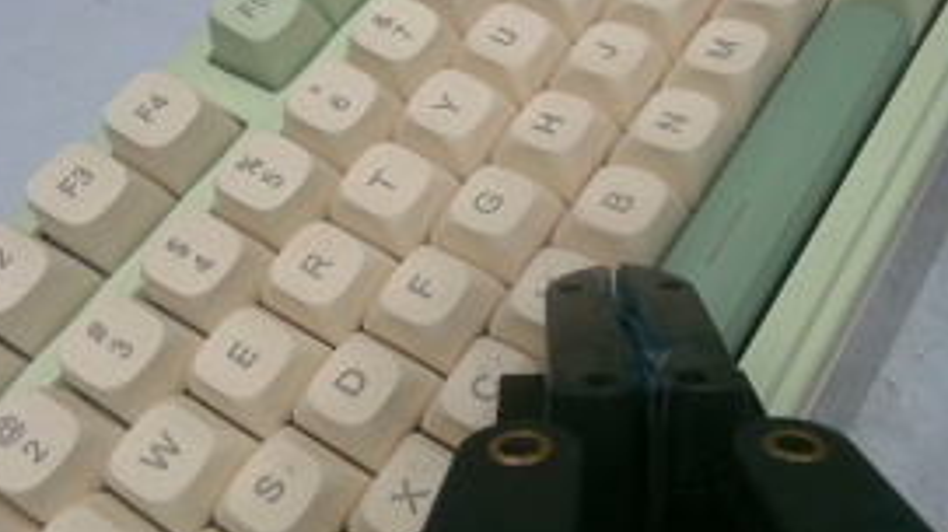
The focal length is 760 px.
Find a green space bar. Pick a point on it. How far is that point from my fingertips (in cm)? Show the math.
Where the fingertips would meet: pixel (608, 349), depth: about 10.8 cm
Green space bar: pixel (795, 155), depth: about 12.5 cm
Forward = object depth - fingertip depth = 12.5 - 10.8 = 1.7 cm
Right of the fingertips: about 3.2 cm
Down from the fingertips: about -3.3 cm
Total distance = sqrt(forward^2 + right^2 + down^2) = sqrt(1.7^2 + 3.2^2 + (-3.3)^2) = 4.9 cm
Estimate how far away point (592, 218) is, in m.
0.12
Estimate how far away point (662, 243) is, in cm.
12.4
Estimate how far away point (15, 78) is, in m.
0.21
